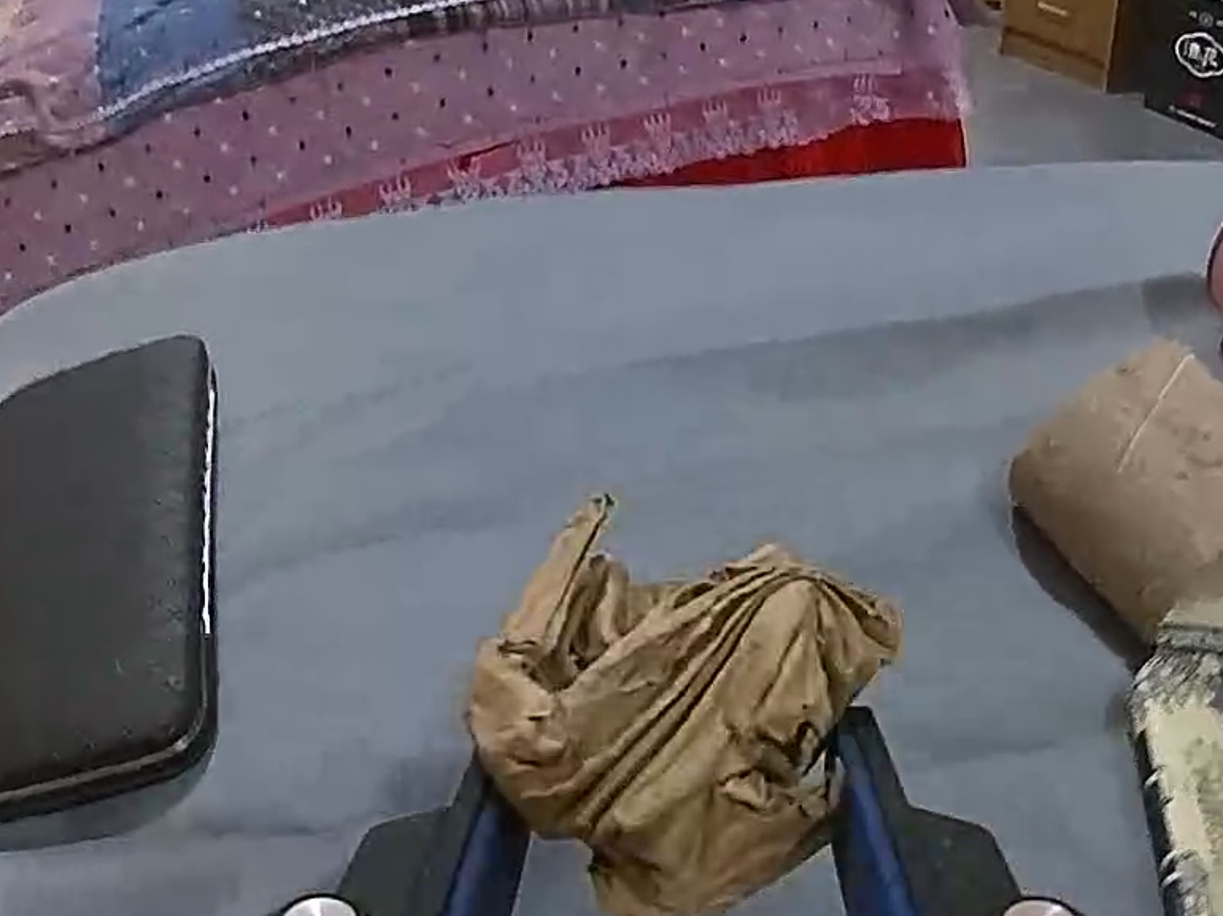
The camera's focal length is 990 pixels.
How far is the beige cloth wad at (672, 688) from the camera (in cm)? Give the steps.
Physical span: about 3.9 cm
Edge pixels: (596, 884), (720, 567)
Apparent span = sqrt((720 - 596)^2 + (884 - 567)^2) = 340 px
Distance from the camera = focal length * physical span / apparent span = 990 * 3.9 / 340 = 11.4 cm
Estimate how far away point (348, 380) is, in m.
0.277
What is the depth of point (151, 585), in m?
0.204
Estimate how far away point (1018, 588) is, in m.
0.212
